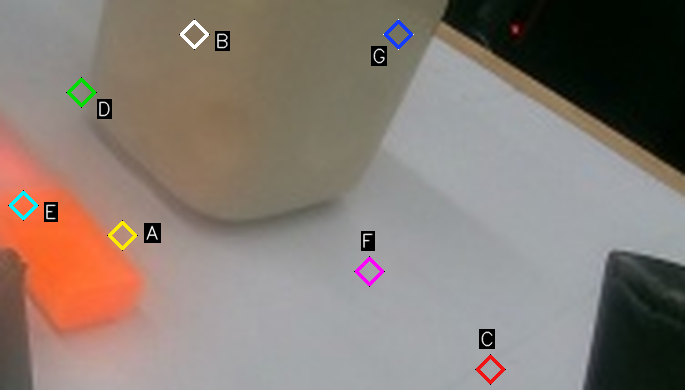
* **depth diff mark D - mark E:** 0.090 m
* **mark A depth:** 0.224 m
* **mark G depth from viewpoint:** 0.237 m
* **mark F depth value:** 0.258 m
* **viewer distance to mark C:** 0.240 m
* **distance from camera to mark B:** 0.216 m
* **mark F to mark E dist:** 0.112 m
